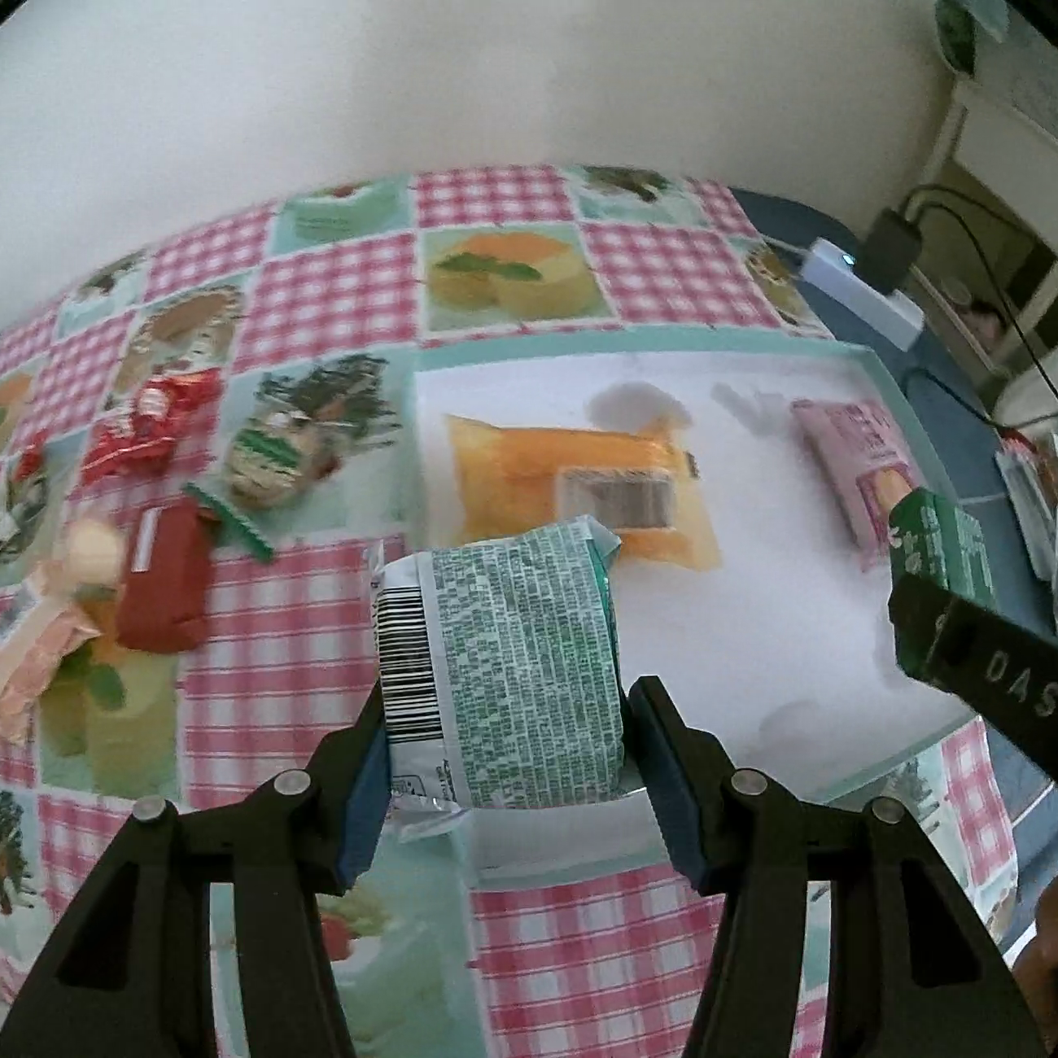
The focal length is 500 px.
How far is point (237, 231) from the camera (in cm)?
31.0
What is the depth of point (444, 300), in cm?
28.6
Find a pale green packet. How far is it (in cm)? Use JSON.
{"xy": [496, 637], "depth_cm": 10.1}
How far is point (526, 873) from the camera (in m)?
0.166
